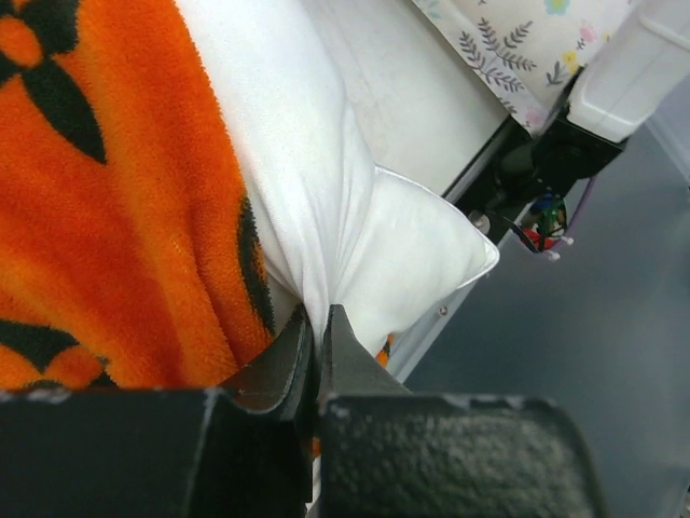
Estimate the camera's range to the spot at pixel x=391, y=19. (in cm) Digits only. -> 46.6
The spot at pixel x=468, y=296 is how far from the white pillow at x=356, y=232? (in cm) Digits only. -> 34.3
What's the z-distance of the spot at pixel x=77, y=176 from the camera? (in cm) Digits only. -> 11.9
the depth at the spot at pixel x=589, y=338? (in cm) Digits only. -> 52.3
